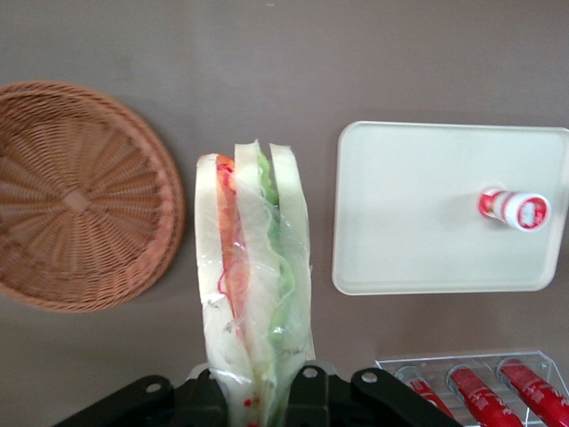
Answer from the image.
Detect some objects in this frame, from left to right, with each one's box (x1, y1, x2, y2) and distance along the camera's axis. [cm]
- brown wicker basket: [0, 82, 185, 312], 47.2 cm
- white tray: [333, 122, 569, 294], 53.4 cm
- clear plastic container: [376, 351, 569, 427], 59.3 cm
- red bottle: [395, 365, 454, 419], 57.6 cm
- red bottle: [446, 365, 523, 427], 50.1 cm
- white red bottle: [478, 188, 551, 231], 45.7 cm
- red bottle: [496, 358, 569, 427], 49.5 cm

